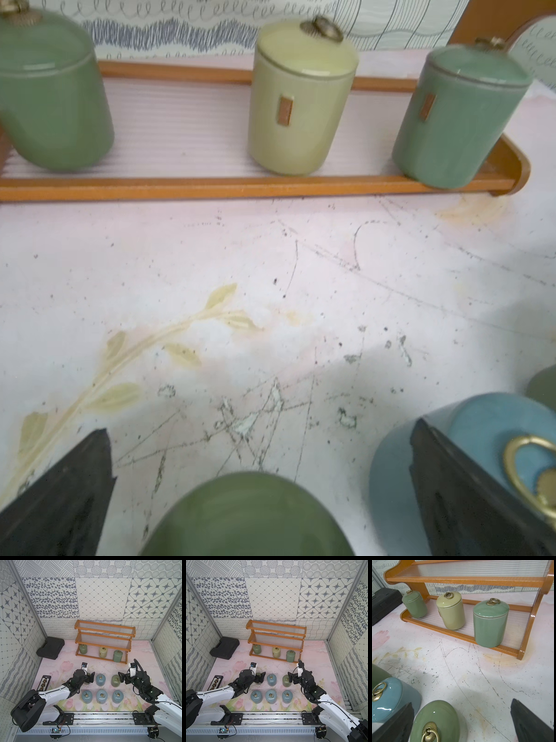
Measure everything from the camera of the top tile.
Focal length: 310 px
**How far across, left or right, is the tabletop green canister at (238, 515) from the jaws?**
Maybe 8 mm left.

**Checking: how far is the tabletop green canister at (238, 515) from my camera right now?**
The tabletop green canister at (238, 515) sits about 98 mm away.

